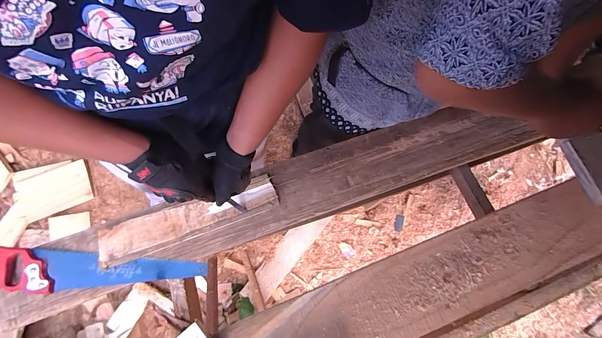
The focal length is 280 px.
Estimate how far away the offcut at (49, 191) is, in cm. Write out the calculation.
Endpoints: (15, 202), (88, 175)
Physical span ~ 37.3 cm
Apparent span = sqrt((88 - 15)**2 + (202 - 175)**2) = 78 px
Distance from the camera = focal length * physical span / apparent span = 280 * 37.3 / 78 = 133.9 cm
